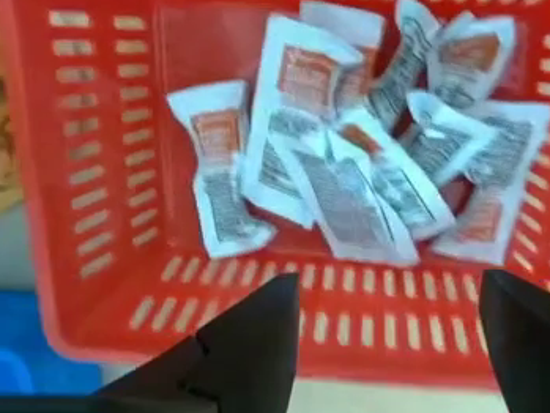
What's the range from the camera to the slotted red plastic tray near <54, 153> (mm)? 141
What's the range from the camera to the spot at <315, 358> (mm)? 143
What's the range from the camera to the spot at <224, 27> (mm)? 170
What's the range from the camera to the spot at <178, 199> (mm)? 190
